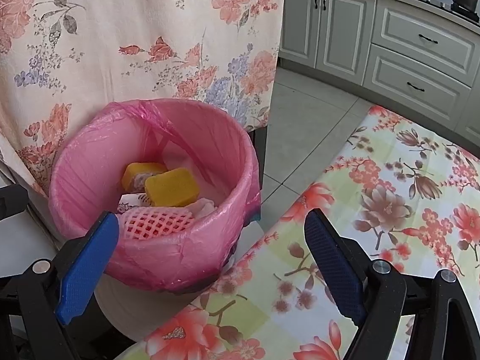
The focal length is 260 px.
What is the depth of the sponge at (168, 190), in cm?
35.4
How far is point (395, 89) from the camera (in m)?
1.339
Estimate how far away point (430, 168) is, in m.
0.312
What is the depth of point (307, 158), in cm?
121.6
